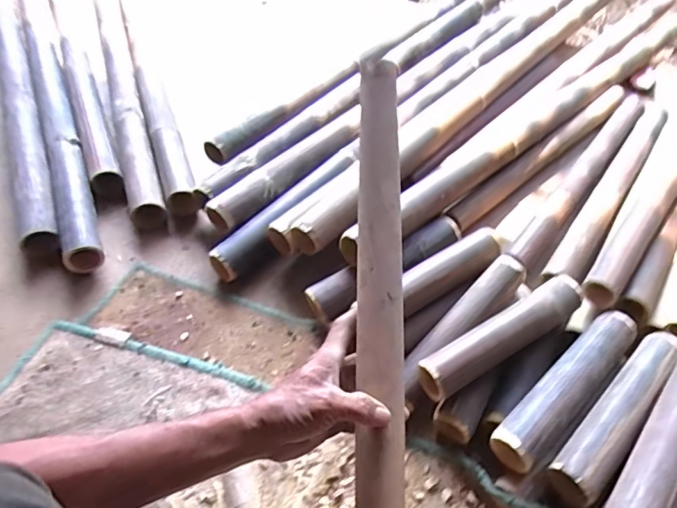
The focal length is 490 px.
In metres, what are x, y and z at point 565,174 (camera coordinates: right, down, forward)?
(0.466, -0.164, 0.966)

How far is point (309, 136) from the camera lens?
1.01m

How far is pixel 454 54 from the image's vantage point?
4.044ft

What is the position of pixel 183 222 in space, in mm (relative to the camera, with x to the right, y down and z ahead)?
(-294, -60, 964)

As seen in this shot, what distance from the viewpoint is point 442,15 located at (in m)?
1.41

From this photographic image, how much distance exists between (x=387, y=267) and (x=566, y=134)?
29.60 inches

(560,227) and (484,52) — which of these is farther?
(484,52)

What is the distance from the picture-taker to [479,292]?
28.12 inches

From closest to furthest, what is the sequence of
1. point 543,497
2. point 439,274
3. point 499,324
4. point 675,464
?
point 675,464 → point 543,497 → point 499,324 → point 439,274

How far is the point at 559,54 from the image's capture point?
4.121ft

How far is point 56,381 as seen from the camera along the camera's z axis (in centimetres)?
73.7

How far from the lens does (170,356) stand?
0.76 metres

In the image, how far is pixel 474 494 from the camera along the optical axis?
60.3 centimetres

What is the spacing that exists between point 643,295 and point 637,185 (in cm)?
31.2

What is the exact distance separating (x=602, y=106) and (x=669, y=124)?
5.99 inches

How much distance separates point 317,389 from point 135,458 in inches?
5.94

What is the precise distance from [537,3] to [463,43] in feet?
1.27

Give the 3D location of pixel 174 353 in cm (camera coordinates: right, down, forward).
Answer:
(-24.7, 15.0, 76.3)

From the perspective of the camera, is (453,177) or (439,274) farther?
(453,177)

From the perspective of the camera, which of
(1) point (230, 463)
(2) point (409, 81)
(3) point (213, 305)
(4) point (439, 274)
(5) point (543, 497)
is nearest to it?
(1) point (230, 463)

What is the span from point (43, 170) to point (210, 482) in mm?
686

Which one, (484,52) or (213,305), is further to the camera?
(484,52)

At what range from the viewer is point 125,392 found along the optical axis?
2.387 feet
